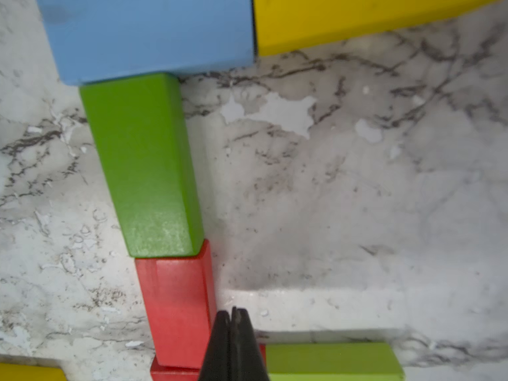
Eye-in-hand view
Pointing the fingers straight at the red spine block at (178, 303) calls for a shift of 2.1 cm to the left and 0.7 cm up.
The z-distance from the camera to the red spine block at (178, 303) is 9.6 cm.
